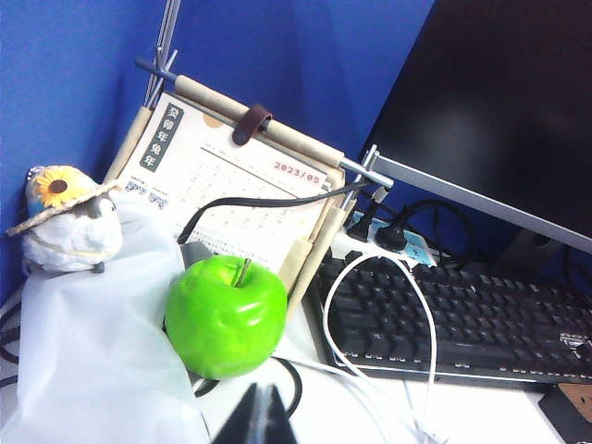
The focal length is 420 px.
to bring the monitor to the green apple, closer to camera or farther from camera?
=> closer
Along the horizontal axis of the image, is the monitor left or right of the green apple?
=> right
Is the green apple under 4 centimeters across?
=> no
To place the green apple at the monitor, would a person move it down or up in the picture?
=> up
